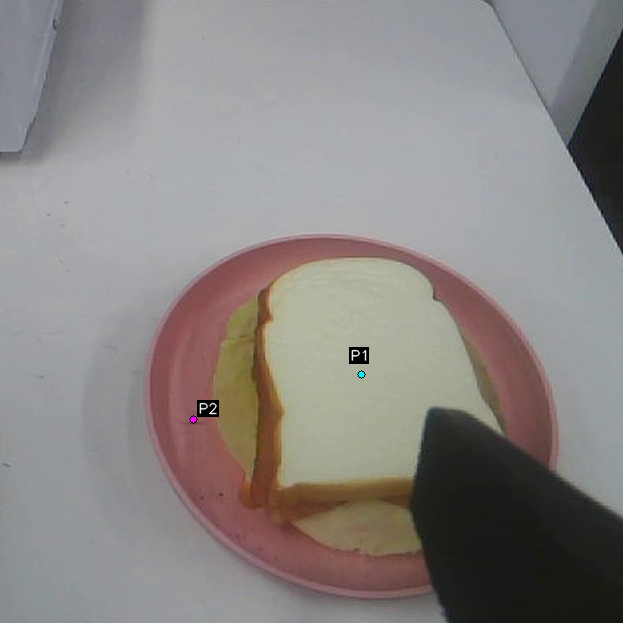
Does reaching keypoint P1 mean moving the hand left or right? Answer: right
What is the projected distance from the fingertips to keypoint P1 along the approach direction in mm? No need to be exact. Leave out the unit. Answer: 214
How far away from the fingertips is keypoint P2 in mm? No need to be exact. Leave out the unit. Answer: 278
